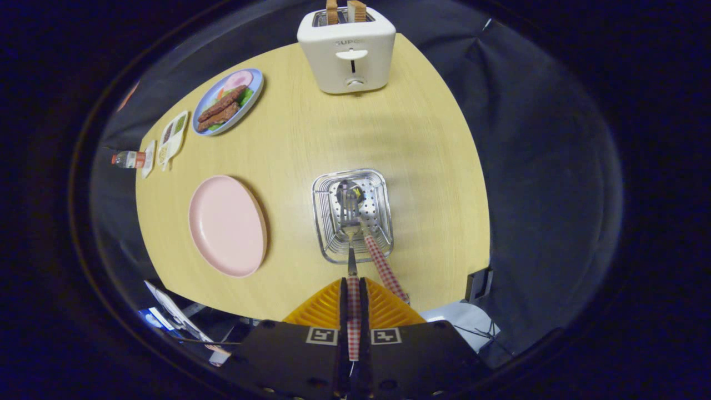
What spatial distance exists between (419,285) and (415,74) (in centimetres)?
48.4

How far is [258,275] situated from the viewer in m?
0.277

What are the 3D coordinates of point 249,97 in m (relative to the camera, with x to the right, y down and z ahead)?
(-0.234, -0.259, 0.252)

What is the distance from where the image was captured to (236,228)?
273mm

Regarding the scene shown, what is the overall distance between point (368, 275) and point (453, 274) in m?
0.160

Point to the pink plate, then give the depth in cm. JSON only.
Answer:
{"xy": [227, 225], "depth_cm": 27.3}

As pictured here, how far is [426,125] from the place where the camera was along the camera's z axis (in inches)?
10.79

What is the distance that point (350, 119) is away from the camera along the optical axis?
274mm

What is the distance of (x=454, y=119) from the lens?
0.896 ft

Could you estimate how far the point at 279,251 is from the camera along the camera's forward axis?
0.278 meters

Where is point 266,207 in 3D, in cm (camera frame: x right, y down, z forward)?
(-16.1, 0.6, 27.7)

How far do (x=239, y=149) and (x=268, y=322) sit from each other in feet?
1.129

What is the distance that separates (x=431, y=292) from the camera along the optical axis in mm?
276

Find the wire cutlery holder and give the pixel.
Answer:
(322,222)

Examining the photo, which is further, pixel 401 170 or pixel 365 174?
pixel 401 170

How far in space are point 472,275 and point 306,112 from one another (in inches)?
18.31

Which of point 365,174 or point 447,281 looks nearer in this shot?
point 365,174

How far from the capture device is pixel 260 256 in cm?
26.1

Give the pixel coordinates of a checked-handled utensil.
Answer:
(353, 260)
